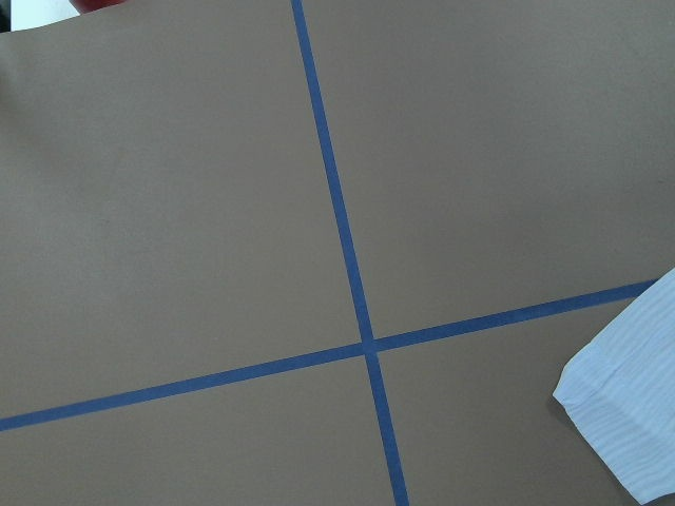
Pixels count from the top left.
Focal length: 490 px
Tell me the distance from the viewpoint to the point at (457, 112).
432mm
Guess how far the point at (73, 137) is from the lens.
478mm
Say how much deeper the point at (231, 246) sits than the point at (482, 427).
63mm
At what distance from the camera does the point at (349, 37) appear?
466mm
Is the gap between the camera and the point at (473, 482) smaller than 500mm? Answer yes or no.
yes
